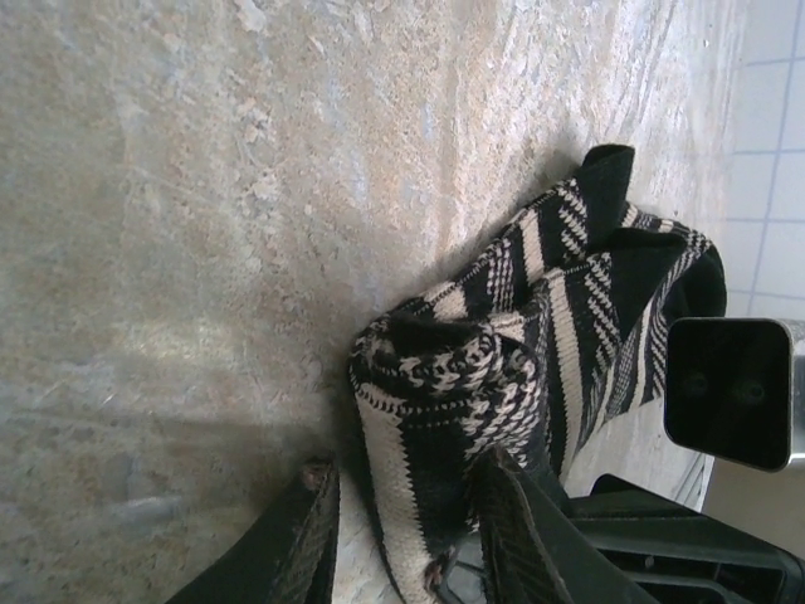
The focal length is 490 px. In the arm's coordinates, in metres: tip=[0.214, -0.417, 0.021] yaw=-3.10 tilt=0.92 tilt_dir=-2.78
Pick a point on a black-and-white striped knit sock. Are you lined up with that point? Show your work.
Black-and-white striped knit sock: pixel (440, 391)
Spot straight below the gripper: (356, 451)
Gap right in the image ≈ -0.001 m
Gap up in the image ≈ 0.019 m
Image right, in the arm's axes = (cos(yaw), sin(yaw)) = (cos(-3.10), sin(-3.10)) = (-0.999, -0.042)
Image up, in the arm's axes = (-sin(yaw), cos(yaw)) = (0.042, -0.999)
Move = gap right × image right + gap up × image up = -0.001 × (-0.999, -0.042) + 0.019 × (0.042, -0.999) = (0.002, -0.019) m
Goal = tip + move = (0.214, -0.417) + (0.002, -0.019) = (0.216, -0.436) m
Distance to move = √(0.002² + (-0.019)²) = 0.019 m
Lined up (within 0.02 m)? 0.019 < 0.02, so yes
